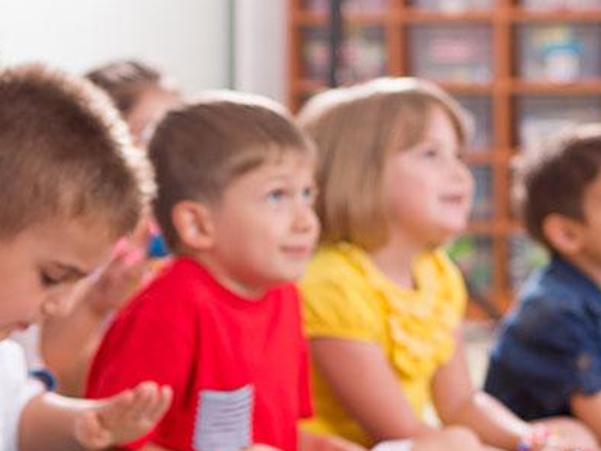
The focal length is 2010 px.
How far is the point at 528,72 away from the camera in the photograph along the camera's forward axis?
7.16 m

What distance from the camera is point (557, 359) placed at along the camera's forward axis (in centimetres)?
321

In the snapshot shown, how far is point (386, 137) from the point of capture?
9.76 ft

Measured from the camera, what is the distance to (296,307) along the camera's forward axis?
8.66 feet

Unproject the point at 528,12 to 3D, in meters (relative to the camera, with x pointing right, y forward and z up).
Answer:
(0.78, 7.03, 0.73)

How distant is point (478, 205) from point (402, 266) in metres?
4.34

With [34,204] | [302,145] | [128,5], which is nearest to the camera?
[34,204]

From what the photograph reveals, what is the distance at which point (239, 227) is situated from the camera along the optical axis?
2.47 m

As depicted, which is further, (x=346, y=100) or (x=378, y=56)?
(x=378, y=56)

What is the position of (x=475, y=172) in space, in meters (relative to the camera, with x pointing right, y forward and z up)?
(0.63, 7.31, 0.19)

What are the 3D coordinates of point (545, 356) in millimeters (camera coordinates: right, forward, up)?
(389, 3223, -208)

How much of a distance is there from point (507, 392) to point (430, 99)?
532 mm

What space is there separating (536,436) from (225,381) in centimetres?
72

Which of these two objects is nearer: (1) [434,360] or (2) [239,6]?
(1) [434,360]

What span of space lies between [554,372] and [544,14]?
3.94 metres

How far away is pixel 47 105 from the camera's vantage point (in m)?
2.10

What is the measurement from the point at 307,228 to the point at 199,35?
471 cm

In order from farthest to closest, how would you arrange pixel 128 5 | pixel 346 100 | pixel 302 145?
pixel 128 5
pixel 346 100
pixel 302 145

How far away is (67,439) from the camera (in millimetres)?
2271

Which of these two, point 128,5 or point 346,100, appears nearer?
point 346,100

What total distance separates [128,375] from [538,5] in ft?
16.0

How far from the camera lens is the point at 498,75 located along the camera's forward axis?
712cm

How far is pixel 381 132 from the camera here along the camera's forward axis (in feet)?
9.77
